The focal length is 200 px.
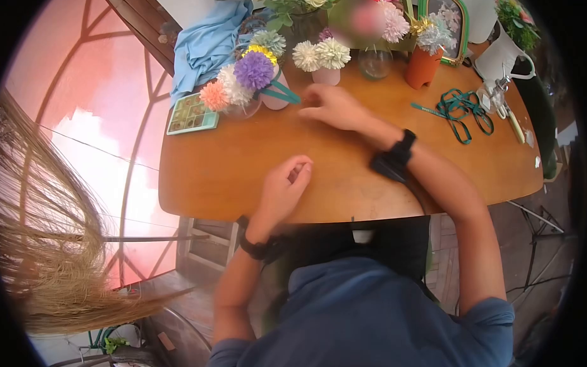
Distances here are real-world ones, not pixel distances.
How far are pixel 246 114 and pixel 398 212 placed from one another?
38.2 cm

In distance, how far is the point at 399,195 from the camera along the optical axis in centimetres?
32.9

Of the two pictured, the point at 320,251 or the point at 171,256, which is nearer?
the point at 320,251

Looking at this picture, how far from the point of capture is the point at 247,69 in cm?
26.0

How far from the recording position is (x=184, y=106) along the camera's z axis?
0.463m

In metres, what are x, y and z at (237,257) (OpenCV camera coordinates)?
(-0.106, 0.141, 0.341)

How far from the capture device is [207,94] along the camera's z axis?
32.6cm

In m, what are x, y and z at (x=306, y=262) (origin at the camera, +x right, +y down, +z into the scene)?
(0.045, 0.263, 0.614)

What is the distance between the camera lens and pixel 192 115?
0.453 m

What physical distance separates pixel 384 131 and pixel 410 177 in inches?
3.69

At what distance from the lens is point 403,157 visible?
0.269m

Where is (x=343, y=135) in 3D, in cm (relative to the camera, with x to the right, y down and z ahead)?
(10.0, -9.7, 37.7)

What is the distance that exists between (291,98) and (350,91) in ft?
0.534

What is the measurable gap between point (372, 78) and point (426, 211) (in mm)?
318

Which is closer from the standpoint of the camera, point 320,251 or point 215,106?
point 215,106

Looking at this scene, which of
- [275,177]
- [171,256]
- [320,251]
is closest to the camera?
[275,177]

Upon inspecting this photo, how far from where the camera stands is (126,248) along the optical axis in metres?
0.742

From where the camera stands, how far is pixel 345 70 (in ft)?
1.326

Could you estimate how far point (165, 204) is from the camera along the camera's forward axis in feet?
1.479

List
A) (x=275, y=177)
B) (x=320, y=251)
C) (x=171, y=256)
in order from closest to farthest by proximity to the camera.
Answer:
(x=275, y=177) < (x=320, y=251) < (x=171, y=256)

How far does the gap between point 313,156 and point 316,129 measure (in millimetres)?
59

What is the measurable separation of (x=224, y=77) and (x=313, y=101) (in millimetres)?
191
